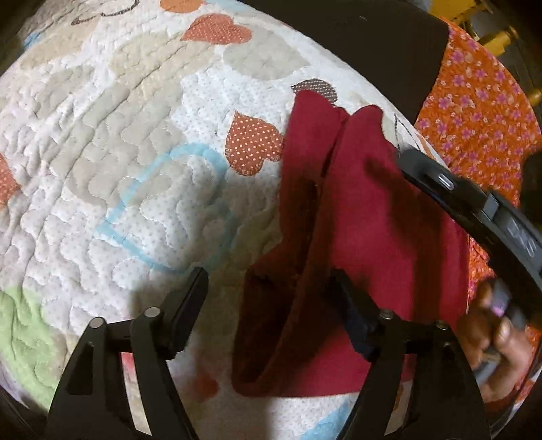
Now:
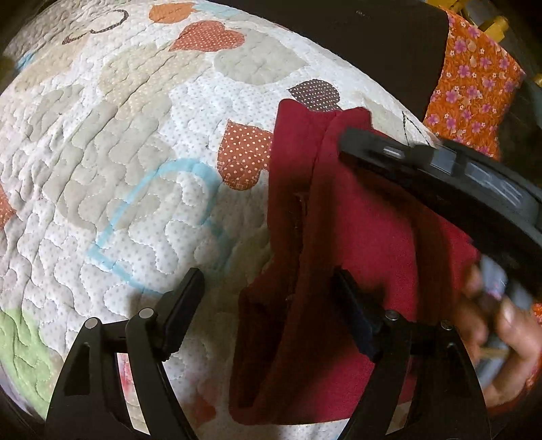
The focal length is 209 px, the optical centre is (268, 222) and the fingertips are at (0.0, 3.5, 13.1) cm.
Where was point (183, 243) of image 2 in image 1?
[192, 221]
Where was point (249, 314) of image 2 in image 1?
[254, 289]
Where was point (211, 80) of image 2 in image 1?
[220, 72]
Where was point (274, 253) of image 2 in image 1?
[282, 234]
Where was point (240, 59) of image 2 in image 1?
[248, 54]
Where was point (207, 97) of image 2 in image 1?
[217, 88]
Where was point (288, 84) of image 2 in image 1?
[291, 81]
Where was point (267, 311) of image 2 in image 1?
[273, 285]
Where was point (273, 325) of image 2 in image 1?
[279, 298]
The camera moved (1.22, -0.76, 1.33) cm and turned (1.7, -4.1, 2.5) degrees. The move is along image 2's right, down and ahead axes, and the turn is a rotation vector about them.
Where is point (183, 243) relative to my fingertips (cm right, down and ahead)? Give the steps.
Same point in image 1: (192, 221)
Lens distortion: small
Corrected for the turn = (192, 221) rotated by (-1.7, 4.1, -2.5) degrees = (209, 230)
Disparity in x = 209 - 183 = 26 px
Pixels from centre = 209 - 268 = -59 px
Depth = (focal length * move right - pixels from centre * move ahead) / disparity = (209 * 1.22 - (-59) * 1.33) / 26 = (254.98 - (-78.47)) / 26 = 333.45 / 26 = 12.8 cm
Right of the camera ≈ -5.5 cm
Down from the camera ≈ 1.4 cm
Offset = (right, down, depth) - fingertips = (-5.5, 1.4, 12.8) - (0.0, 3.5, 13.1) = (-5.5, -2.1, -0.3) cm
Between the fingers? no
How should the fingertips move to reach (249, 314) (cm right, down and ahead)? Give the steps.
Same point in image 1: (254, 289)
Lens distortion: small
Corrected for the turn = (254, 289) rotated by (-1.7, 4.1, -2.5) degrees = (272, 296)
Disparity in x = 272 - 249 = 23 px
Pixels from centre = 272 - 268 = 4 px
Depth = (focal length * move right - pixels from centre * move ahead) / disparity = (209 * 1.22 - 4 * 1.33) / 23 = (254.98 - 5.32) / 23 = 249.66 / 23 = 10.9 cm
Right of the camera ≈ -1.1 cm
Down from the camera ≈ 5.2 cm
Offset = (right, down, depth) - fingertips = (-1.1, 5.2, 10.9) - (0.0, 3.5, 13.1) = (-1.1, 1.7, -2.2) cm
Between the fingers? maybe
